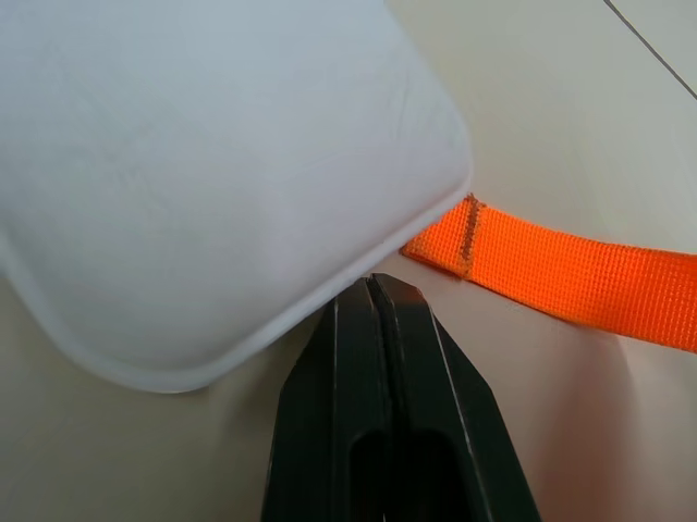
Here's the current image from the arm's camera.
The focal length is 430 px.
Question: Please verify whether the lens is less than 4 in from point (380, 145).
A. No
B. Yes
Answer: B.

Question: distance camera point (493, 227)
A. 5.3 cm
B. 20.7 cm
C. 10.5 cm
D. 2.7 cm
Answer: C.

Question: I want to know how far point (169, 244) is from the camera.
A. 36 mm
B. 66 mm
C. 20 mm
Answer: B.

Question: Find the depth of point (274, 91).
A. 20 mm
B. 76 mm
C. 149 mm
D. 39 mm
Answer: B.

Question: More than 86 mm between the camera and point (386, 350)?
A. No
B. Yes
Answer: A.

